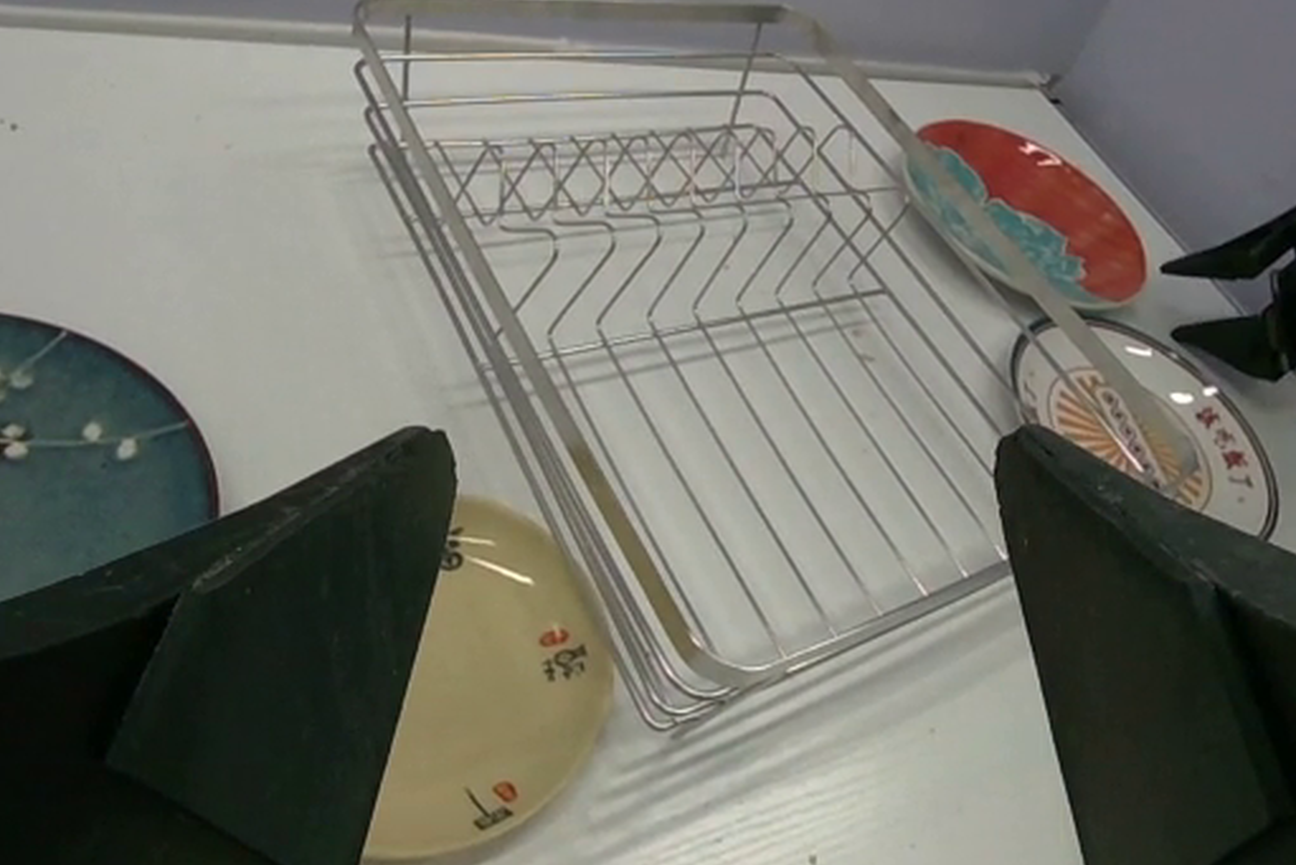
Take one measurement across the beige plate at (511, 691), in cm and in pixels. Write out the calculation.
True size ≈ 13.0 cm
Opposite edges: (469, 845), (550, 541)
Size in pixels = sqrt((550 - 469)^2 + (845 - 541)^2) = 315 px
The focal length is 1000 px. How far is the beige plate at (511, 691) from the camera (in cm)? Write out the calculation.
Depth = focal length * true size / size in pixels = 1000 * 13.0 / 315 = 41.3 cm
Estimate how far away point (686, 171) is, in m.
0.695
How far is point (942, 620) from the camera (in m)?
0.517
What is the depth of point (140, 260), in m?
0.479
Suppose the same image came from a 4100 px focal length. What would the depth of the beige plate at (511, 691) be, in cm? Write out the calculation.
Depth = focal length * true size / size in pixels = 4100 * 13.0 / 315 = 169.2 cm
